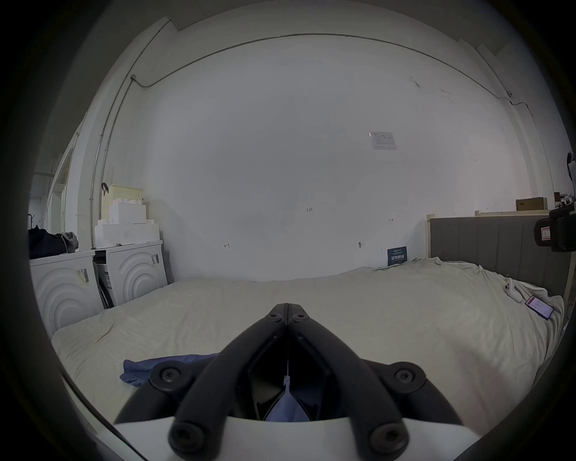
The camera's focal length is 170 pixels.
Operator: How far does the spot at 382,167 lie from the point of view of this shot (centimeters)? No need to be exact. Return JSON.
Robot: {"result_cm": 111}
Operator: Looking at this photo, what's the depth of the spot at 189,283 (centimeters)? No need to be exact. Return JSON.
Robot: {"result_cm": 107}
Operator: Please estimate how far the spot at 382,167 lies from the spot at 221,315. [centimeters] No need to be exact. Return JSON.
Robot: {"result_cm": 138}
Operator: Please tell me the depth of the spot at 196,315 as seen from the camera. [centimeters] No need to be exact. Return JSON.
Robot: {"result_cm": 61}
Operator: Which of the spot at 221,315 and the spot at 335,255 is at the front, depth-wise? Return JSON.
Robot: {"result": "spot at 221,315"}
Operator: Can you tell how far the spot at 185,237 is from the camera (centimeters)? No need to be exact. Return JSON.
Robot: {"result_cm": 127}
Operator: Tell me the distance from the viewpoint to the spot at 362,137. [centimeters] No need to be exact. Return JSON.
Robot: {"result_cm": 111}
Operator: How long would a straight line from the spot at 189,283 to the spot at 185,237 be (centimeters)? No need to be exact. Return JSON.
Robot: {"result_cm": 41}
